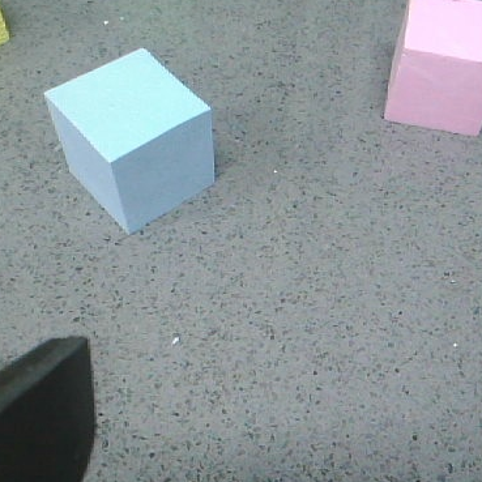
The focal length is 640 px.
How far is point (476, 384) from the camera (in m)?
0.318
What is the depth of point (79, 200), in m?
0.362
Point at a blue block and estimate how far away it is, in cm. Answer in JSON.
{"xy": [133, 131], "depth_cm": 31.5}
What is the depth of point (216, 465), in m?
0.285
